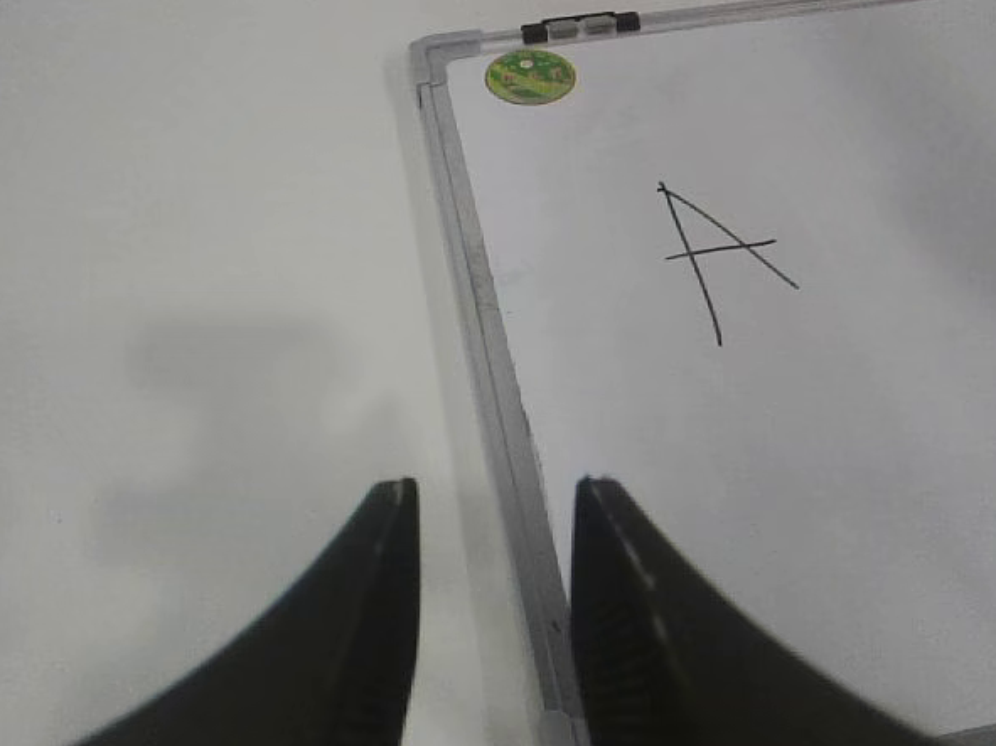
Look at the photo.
Give the end-effector-frame move to the small round green sticker at (523, 78), all three parts. Measure in millimeters. Format: JSON Positive means right and up and forward. Answer: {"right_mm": 21, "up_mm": 31, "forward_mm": 438}
